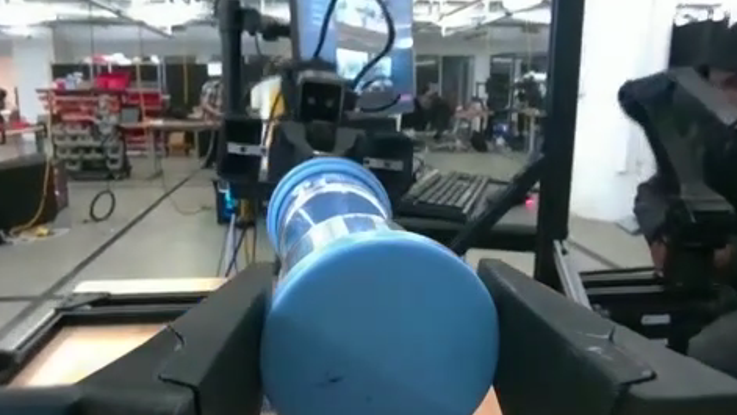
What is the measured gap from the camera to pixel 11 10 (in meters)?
4.436

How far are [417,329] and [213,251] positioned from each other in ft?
12.190

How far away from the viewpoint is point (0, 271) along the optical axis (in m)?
3.117

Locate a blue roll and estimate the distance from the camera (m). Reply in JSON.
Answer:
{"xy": [363, 304], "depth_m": 0.087}

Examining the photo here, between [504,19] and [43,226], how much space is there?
15.126ft

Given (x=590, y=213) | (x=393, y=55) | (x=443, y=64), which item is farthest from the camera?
(x=443, y=64)

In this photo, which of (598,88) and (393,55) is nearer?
(393,55)

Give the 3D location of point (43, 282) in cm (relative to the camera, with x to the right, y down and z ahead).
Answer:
(-201.0, 46.6, 297.7)

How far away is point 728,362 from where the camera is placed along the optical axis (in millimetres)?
1149

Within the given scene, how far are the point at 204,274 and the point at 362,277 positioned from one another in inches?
130.05

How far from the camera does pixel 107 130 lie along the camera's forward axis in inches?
197.47

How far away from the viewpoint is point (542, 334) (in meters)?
0.082

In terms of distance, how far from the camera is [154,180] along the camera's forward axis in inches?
220.06

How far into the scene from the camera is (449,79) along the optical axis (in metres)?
5.135

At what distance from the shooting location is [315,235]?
105 millimetres

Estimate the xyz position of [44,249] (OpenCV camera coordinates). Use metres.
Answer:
(-2.376, 0.313, 3.530)

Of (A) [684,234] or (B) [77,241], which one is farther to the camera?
(B) [77,241]

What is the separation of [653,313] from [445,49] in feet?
15.061
